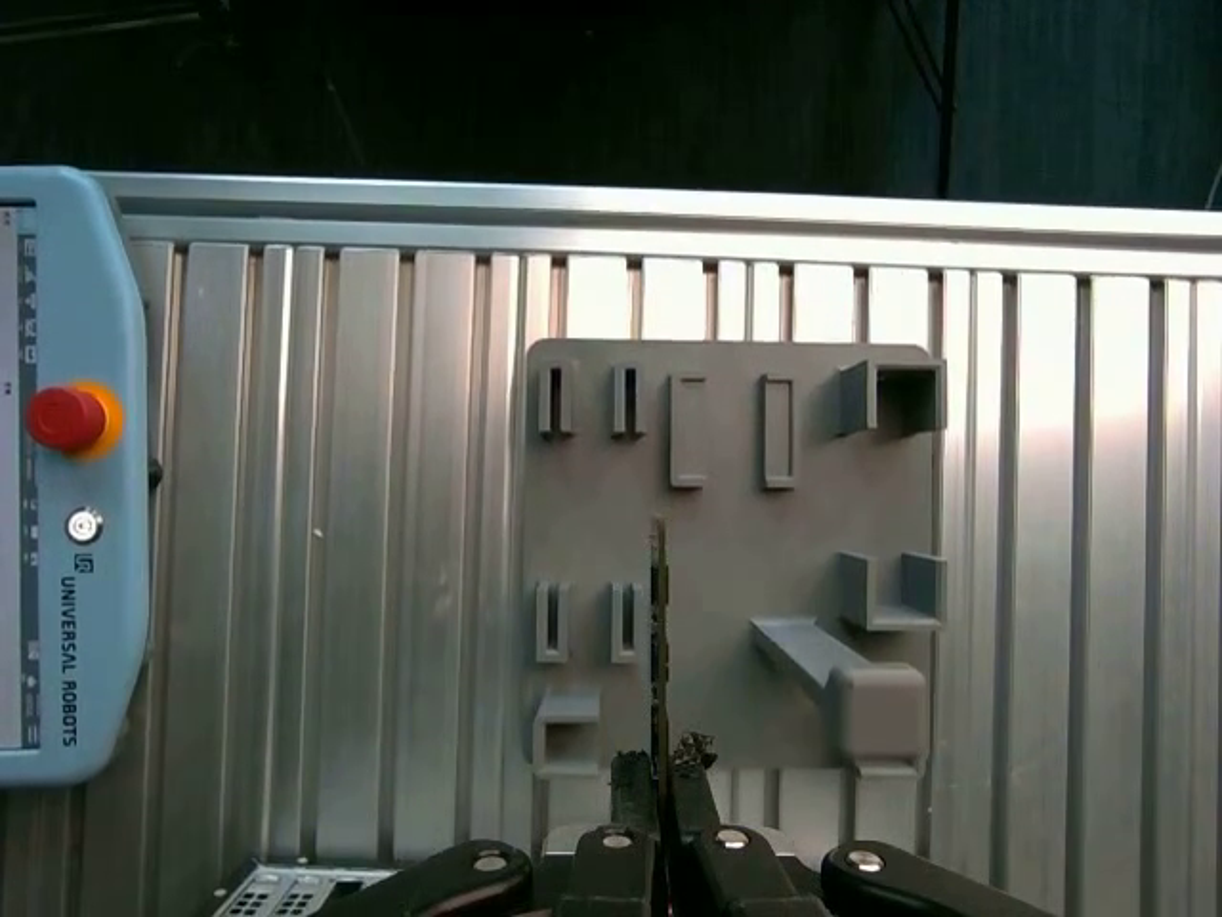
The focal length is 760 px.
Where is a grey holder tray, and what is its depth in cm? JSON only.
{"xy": [783, 457], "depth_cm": 37.8}
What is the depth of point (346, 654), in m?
0.387
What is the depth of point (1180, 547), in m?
0.394
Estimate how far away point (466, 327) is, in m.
0.392
